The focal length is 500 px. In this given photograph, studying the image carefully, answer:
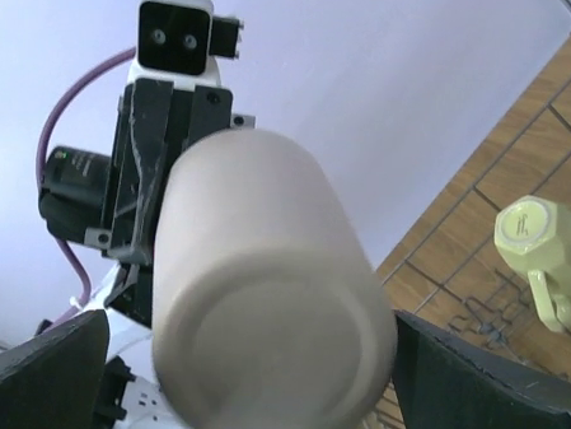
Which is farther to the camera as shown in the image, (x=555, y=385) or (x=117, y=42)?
(x=117, y=42)

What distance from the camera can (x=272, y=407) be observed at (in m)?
0.125

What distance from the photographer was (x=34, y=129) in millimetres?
702

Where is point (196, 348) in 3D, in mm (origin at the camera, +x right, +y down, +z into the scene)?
(-22, 33, 118)

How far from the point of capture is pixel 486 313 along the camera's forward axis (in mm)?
660

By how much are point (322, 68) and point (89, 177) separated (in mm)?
534

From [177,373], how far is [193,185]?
0.074 metres

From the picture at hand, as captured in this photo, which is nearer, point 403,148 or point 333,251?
point 333,251

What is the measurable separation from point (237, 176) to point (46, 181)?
0.703 ft

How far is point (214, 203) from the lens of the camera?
148 mm

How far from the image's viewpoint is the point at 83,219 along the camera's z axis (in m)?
0.333

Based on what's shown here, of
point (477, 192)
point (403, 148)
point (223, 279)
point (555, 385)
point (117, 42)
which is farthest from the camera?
point (403, 148)

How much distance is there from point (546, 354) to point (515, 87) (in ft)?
1.641

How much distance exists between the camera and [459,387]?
0.109 meters

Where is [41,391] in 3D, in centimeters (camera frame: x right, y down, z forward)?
(-5.2, 3.7, 9.9)

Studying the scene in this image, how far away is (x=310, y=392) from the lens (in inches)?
4.93

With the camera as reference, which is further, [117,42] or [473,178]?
[473,178]

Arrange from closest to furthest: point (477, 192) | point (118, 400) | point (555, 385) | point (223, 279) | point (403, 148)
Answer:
1. point (555, 385)
2. point (223, 279)
3. point (118, 400)
4. point (477, 192)
5. point (403, 148)

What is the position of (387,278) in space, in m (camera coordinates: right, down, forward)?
(0.170, 0.111, 0.847)

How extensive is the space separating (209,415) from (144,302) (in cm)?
27.5

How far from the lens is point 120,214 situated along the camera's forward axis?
0.267m

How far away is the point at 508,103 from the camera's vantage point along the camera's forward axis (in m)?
0.892
